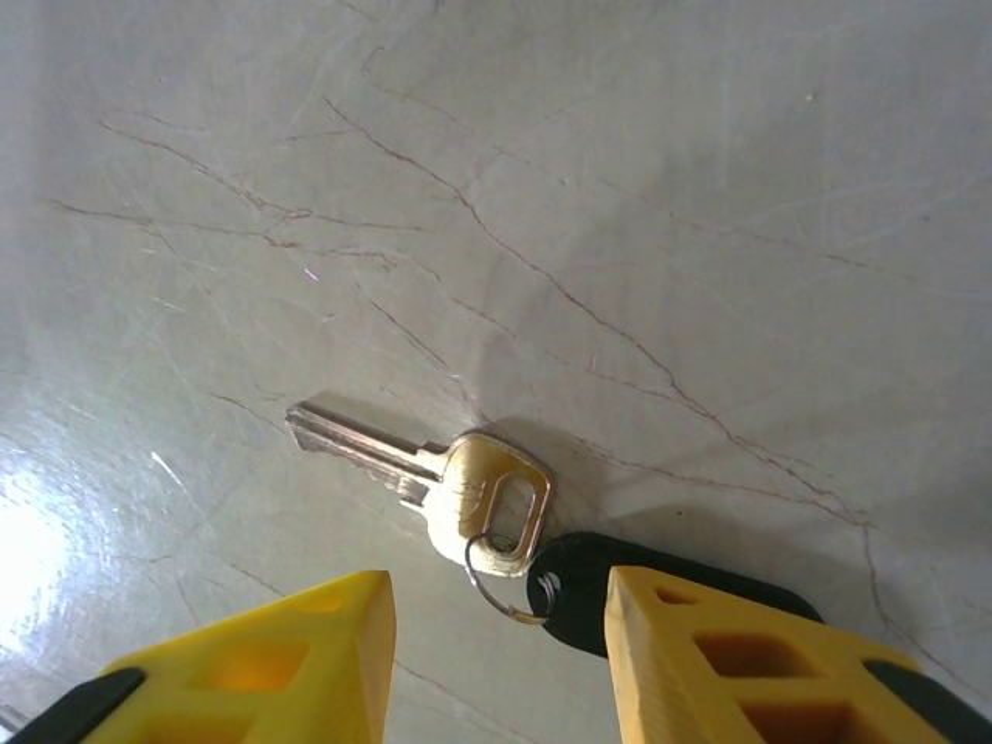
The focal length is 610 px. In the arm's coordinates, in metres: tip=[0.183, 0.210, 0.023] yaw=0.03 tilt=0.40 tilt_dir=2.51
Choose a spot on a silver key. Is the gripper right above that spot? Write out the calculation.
Silver key: at (453, 484)
Spot straight below the gripper: (524, 557)
Offset right in the image ≈ -0.013 m
Offset up in the image ≈ 0.012 m
Image right, in the arm's axes = (cos(yaw), sin(yaw)) = (cos(0.03), sin(0.03)) = (1.000, 0.030)
Image up, in the arm's axes = (-sin(yaw), cos(yaw)) = (-0.030, 1.000)
Move = offset right * image right + offset up * image up = -0.013 * (1.000, 0.030) + 0.012 * (-0.030, 1.000) = (-0.013, 0.012) m
Goal = tip + move = (0.183, 0.210) + (-0.013, 0.012) = (0.170, 0.222) m
Length of the move = sqrt((-0.013)^2 + 0.012^2) = 0.018 m
Lined up (within 0.02 m)? 0.018 < 0.02, so yes
